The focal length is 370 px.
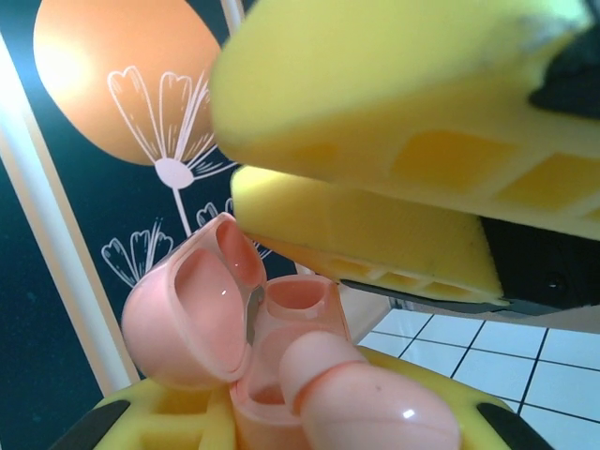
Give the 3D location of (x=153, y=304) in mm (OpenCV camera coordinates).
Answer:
(-22, 12, 55)

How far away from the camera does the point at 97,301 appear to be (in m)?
0.434

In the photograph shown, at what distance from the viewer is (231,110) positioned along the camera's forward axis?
0.046m

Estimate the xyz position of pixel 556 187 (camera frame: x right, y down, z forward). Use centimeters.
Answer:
(2.9, -0.4, 4.1)

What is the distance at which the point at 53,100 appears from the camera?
41.1 cm

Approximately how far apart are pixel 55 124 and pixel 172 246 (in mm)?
197

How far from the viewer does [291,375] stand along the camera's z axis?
2.41 inches

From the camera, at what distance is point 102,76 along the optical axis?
1.474 ft

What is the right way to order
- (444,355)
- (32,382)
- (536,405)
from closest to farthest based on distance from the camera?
(32,382), (536,405), (444,355)

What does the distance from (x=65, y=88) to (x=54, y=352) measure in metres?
0.295

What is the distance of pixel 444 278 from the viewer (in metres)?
0.080

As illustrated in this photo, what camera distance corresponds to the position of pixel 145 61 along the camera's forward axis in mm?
489

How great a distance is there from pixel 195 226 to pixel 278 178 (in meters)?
0.469

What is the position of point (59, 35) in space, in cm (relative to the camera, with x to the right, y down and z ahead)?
(-27.2, -21.9, 41.8)

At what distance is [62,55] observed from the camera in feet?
1.374

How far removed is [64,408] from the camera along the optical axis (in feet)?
1.326

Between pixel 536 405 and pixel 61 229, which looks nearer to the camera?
pixel 61 229

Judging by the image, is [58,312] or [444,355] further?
[444,355]

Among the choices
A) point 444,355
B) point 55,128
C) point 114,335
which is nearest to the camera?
point 55,128

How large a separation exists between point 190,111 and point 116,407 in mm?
525

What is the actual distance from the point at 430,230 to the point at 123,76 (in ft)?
1.633

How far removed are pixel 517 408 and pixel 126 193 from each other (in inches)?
22.72

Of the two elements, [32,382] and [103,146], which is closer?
[32,382]
